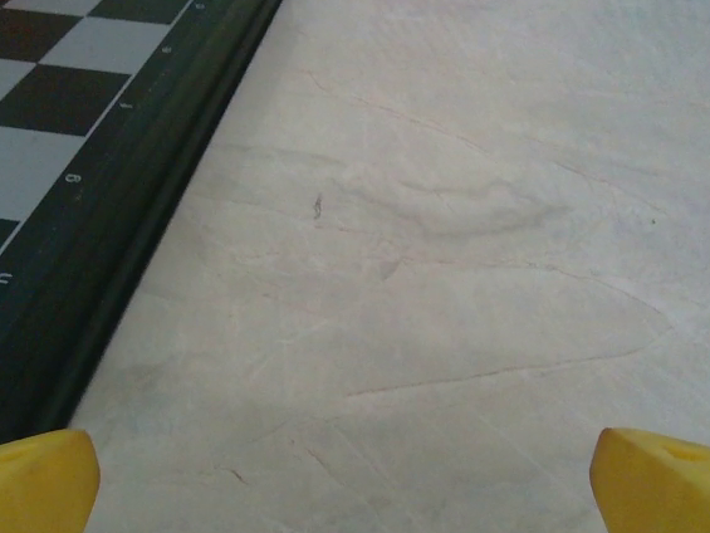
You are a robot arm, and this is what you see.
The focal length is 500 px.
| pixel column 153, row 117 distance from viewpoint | 18.4 centimeters |
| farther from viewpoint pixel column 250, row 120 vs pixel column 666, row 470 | pixel column 250, row 120 |
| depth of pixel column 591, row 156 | 23.4 centimeters |
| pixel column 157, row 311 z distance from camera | 17.1 centimeters |
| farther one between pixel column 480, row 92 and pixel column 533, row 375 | pixel column 480, row 92 |
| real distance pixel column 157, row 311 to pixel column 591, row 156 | 20.2 centimeters |
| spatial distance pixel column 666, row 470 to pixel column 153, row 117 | 18.6 centimeters |
